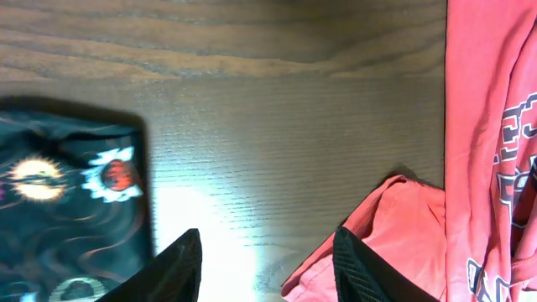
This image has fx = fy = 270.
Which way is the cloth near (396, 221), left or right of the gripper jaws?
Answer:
Right
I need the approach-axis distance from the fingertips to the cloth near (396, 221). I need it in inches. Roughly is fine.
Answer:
~6 in
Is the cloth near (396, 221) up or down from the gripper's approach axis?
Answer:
Down
